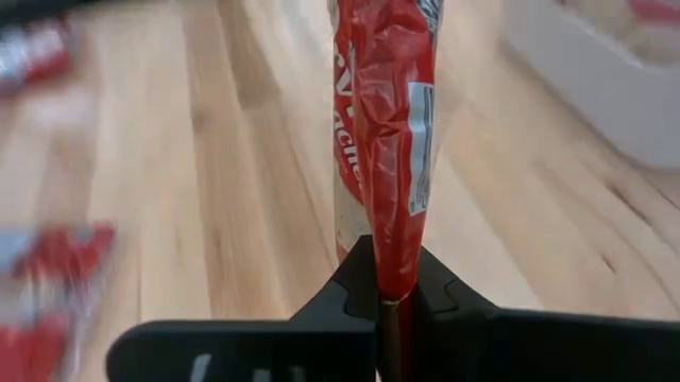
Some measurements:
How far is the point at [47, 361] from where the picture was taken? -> I'd say 18.5 cm.
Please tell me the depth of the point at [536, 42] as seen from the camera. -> It's about 25.0 cm away.
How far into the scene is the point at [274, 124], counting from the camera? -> Close to 28.1 cm.
